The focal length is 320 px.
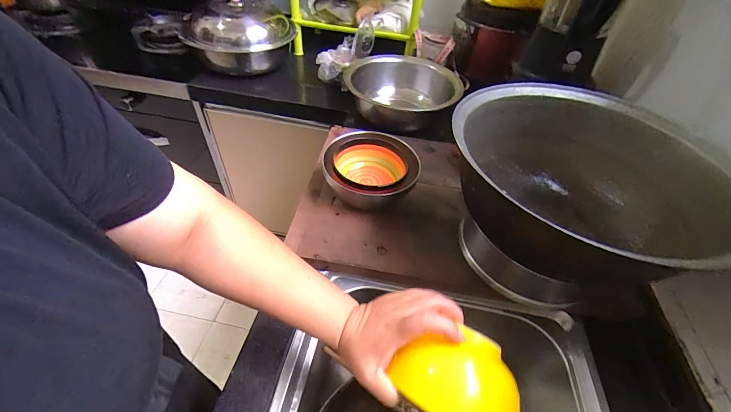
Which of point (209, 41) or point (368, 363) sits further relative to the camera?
point (209, 41)

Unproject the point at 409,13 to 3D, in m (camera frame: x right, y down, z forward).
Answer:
(0.143, -0.627, 1.032)

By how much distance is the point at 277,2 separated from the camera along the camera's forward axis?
1.333 meters

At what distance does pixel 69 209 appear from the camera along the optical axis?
8.05 inches

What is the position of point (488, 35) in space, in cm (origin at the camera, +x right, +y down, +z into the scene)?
(36.3, -50.1, 93.3)

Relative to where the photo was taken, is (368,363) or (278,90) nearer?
(368,363)

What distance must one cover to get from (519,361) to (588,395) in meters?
0.107

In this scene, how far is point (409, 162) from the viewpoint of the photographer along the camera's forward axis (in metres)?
0.632

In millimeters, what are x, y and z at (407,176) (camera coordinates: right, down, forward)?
(73, -51, 547)

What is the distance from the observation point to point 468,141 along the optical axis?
49.5 cm

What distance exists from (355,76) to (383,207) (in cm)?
47.5

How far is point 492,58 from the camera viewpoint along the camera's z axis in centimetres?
101.0

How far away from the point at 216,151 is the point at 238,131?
140mm

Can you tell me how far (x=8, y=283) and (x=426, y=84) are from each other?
0.908m

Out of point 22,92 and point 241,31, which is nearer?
point 22,92

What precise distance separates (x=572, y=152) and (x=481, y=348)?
0.409 meters

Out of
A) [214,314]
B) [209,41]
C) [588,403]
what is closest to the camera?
[588,403]

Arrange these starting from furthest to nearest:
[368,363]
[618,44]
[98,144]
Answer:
[618,44] → [368,363] → [98,144]

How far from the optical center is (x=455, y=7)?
1.362 m

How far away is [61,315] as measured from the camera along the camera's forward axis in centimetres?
18.5

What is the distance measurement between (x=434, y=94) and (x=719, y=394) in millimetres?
779

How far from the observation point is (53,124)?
0.191m

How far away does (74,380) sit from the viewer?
184 millimetres
